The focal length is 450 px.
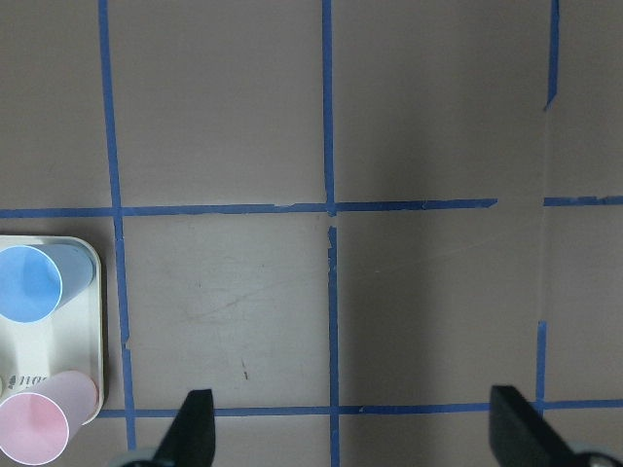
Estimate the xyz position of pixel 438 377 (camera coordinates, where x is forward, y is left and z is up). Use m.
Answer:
(0.527, -0.145, -0.166)

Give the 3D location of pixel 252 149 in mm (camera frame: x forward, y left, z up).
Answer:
(499, 68, 95)

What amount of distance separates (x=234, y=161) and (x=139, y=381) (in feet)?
0.92

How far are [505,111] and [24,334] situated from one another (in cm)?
59.9

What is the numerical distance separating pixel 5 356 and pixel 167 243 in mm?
236

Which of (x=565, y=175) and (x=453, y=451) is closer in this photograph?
(x=565, y=175)

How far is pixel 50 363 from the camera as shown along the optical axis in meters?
0.53

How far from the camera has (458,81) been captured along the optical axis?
0.49 meters

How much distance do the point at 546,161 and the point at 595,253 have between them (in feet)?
0.40

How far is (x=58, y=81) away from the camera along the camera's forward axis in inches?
19.34

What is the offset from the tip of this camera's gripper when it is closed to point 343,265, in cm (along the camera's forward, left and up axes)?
(35.2, -2.0, 2.4)

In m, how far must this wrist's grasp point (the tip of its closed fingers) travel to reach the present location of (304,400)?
0.40

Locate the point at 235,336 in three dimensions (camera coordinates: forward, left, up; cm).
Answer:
(52.3, 9.2, -11.7)

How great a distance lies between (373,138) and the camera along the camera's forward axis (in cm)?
49.6

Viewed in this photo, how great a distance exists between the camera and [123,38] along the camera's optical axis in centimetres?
48.6

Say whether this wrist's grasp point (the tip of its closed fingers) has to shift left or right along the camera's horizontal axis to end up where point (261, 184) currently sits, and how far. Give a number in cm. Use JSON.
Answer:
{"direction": "left", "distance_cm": 7.1}

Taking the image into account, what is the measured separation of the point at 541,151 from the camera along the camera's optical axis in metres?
0.50

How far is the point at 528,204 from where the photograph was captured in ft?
1.65

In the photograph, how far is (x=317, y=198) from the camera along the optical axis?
1.654 feet

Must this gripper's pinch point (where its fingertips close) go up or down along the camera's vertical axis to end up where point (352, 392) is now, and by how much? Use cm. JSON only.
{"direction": "down", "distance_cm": 12.7}

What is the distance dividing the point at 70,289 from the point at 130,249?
0.270 feet

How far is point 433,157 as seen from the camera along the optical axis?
1.635 ft

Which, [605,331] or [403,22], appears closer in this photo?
[403,22]

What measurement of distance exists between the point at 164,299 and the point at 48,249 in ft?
0.43
